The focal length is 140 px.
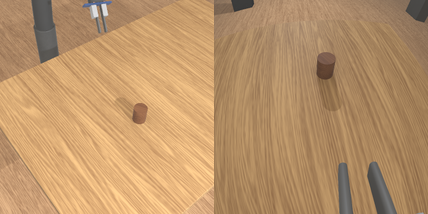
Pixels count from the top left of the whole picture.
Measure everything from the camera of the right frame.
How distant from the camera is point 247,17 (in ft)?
5.650

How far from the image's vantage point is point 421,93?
35.3cm

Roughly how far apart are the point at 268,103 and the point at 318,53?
20.4cm

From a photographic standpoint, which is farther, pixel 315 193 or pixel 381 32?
pixel 381 32

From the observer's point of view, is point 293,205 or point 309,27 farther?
point 309,27

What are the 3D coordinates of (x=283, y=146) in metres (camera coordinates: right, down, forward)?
(-0.075, 0.079, 0.270)

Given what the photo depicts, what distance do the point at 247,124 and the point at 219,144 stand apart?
84 millimetres

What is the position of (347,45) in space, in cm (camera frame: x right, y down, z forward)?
(8.1, -20.0, 42.6)

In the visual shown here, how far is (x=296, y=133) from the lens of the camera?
28.4 cm

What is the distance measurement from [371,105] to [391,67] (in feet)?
0.553

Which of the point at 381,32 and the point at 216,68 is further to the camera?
the point at 381,32

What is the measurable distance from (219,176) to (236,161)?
5.7cm

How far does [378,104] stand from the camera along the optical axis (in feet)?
1.072

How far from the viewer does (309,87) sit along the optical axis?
0.339m

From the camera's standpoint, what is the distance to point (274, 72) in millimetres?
357

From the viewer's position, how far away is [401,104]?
0.330 m

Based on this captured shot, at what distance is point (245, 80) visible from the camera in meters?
0.343
